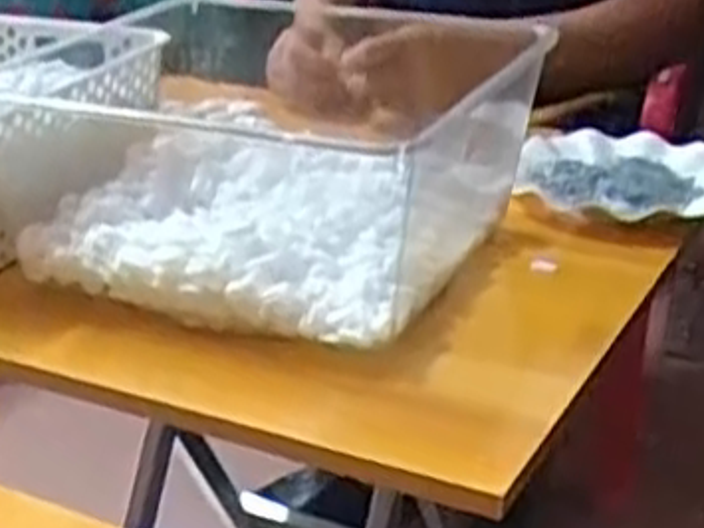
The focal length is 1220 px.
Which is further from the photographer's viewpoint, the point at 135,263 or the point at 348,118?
the point at 348,118

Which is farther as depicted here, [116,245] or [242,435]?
[116,245]

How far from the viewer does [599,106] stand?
4.793ft

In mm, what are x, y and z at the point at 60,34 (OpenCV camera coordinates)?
(-241, -188, 1013)

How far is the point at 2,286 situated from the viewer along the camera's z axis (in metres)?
0.803

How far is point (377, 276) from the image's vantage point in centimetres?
74.1

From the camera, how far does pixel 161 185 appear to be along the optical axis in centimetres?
85.8

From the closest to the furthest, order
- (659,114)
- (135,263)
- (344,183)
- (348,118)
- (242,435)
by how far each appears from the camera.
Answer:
(242,435) < (135,263) < (344,183) < (348,118) < (659,114)

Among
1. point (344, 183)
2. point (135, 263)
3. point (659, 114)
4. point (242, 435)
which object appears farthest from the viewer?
point (659, 114)

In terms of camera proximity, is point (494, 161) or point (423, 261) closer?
point (423, 261)

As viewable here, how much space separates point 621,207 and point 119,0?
1138 mm

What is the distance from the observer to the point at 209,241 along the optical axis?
74.0 centimetres

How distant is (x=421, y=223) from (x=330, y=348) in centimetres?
16.8

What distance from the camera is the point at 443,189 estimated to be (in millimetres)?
902

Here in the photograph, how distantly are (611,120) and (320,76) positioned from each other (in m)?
0.494

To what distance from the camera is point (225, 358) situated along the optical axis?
727 mm

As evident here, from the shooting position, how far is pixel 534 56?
85.7 centimetres

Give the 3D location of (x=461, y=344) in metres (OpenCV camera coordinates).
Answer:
(0.066, 0.049, 0.747)

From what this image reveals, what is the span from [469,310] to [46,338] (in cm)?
26.6

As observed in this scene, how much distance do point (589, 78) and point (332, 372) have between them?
0.794 metres

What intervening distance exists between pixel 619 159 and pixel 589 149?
0.028 m

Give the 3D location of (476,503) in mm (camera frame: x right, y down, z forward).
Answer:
(63, 120, 609)

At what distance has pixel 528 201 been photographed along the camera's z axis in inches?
36.55
